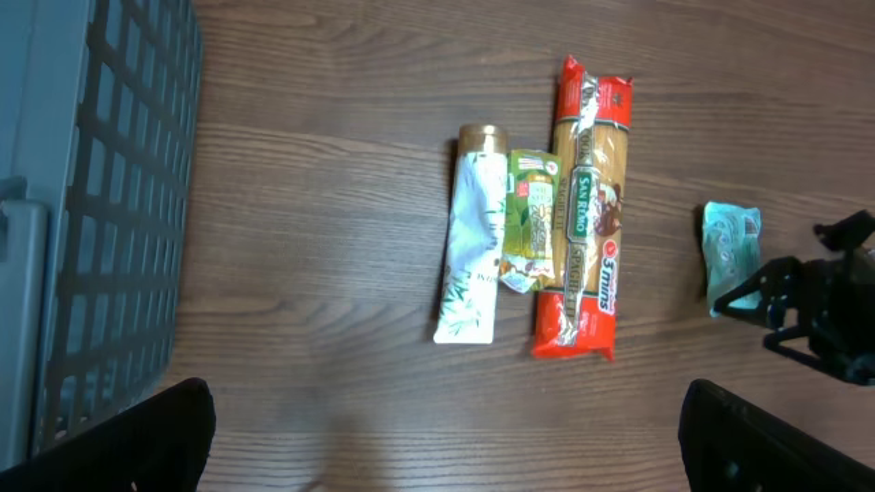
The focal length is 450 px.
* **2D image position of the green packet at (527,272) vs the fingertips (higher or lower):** higher
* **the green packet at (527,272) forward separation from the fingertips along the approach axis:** 30cm
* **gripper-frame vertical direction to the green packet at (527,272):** down
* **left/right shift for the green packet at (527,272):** 8cm right
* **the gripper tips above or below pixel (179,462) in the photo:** above
